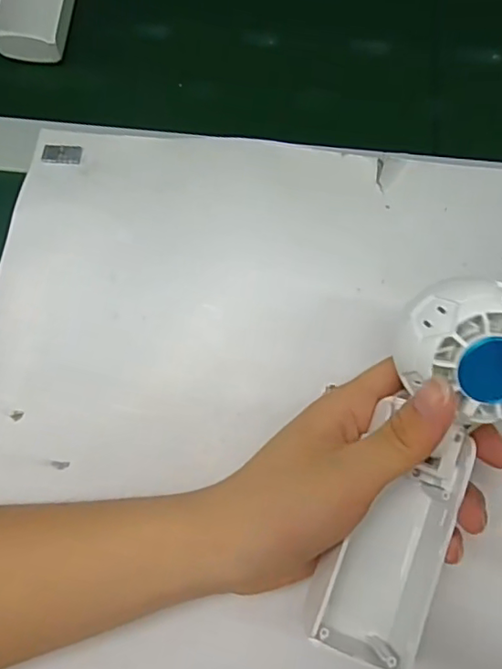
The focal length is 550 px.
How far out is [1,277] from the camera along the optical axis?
0.323 metres

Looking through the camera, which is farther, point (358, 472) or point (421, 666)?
point (421, 666)

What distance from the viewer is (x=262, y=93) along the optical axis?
37.0 cm

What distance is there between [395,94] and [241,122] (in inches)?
4.25

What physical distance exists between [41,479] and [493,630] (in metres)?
0.240

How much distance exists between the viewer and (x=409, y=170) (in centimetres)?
33.7

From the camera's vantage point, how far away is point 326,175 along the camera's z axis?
33.5cm

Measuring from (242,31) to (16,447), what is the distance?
313 millimetres

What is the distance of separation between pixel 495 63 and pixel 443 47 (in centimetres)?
3.7

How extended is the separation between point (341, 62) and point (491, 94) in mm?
104

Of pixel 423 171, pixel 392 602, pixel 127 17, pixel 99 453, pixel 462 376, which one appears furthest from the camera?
pixel 127 17

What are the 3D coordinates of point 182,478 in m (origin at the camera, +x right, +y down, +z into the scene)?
(-0.037, 0.075, 0.300)

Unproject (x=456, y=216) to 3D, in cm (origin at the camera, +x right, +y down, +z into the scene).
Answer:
(12.5, -7.3, 33.8)

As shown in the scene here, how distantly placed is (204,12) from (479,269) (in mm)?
267

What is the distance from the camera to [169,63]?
368 millimetres

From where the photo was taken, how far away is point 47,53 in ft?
1.180

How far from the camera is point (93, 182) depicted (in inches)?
13.39

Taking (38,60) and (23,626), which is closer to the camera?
(23,626)

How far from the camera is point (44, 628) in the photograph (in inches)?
9.79

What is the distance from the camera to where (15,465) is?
0.998 feet

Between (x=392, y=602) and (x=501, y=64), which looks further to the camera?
(x=501, y=64)

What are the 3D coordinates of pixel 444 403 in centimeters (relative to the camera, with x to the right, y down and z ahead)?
(7.3, 2.6, 21.8)

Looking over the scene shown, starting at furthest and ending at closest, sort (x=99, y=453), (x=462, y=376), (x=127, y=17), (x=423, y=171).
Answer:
1. (x=127, y=17)
2. (x=423, y=171)
3. (x=99, y=453)
4. (x=462, y=376)
